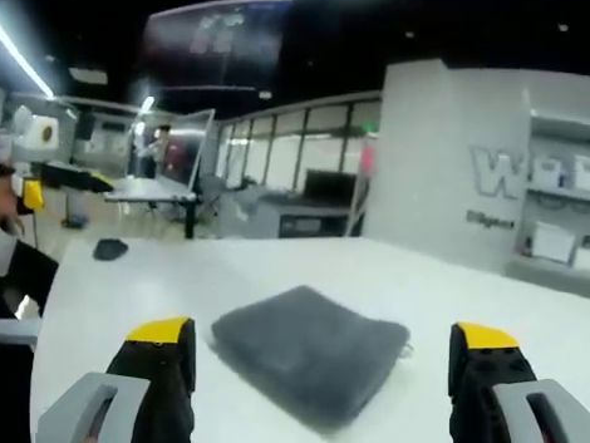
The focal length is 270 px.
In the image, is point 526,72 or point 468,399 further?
point 526,72

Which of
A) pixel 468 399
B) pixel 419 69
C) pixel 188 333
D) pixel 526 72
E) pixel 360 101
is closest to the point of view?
pixel 468 399

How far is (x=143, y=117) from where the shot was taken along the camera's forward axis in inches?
179.93

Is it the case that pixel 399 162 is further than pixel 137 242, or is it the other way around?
pixel 399 162

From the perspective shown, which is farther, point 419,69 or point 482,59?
point 419,69

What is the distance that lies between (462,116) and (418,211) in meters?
1.204

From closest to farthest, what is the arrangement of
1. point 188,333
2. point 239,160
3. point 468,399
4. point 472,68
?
point 468,399
point 188,333
point 472,68
point 239,160

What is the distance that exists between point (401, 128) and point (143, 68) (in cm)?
286.3

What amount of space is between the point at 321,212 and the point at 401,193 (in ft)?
3.197

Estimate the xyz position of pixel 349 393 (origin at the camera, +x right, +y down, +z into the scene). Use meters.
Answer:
(0.046, 0.157, 0.202)

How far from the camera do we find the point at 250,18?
2.045 feet

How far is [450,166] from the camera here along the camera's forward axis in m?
2.480

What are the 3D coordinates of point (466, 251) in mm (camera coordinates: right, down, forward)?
(1762, 343, 2353)

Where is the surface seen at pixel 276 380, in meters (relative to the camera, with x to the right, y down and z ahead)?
(-0.021, 0.160, 0.234)

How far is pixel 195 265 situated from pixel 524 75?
10.836 feet

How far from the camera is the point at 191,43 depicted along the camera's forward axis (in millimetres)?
671

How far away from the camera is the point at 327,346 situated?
0.874ft

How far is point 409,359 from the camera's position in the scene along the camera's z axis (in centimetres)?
31.7

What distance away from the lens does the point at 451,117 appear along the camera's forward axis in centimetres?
242.7

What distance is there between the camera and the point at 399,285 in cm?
63.1

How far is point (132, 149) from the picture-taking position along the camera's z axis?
4.457 meters

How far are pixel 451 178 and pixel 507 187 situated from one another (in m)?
0.648
